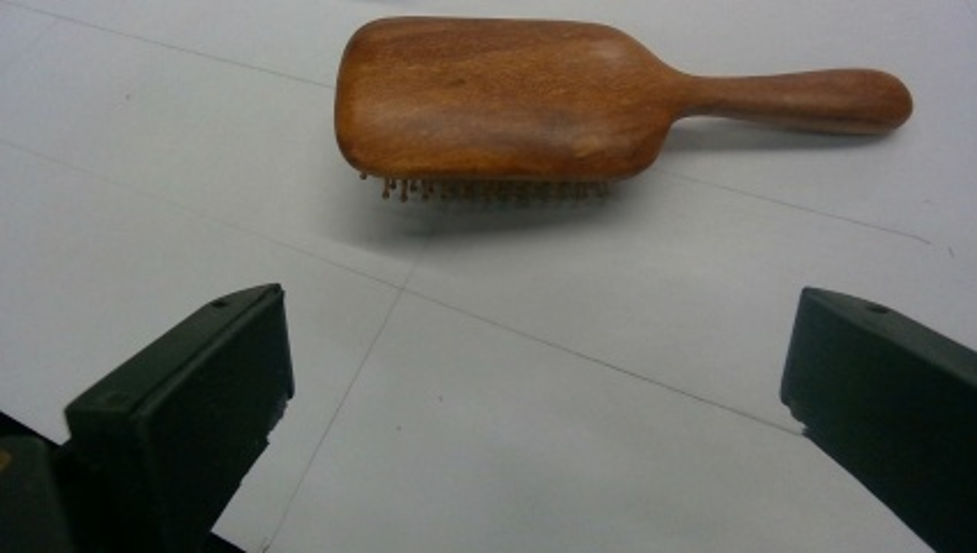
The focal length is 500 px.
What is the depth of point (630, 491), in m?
0.17
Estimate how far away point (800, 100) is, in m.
0.21
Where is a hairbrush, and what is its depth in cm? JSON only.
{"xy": [542, 97], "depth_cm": 18.9}
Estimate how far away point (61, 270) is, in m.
0.23
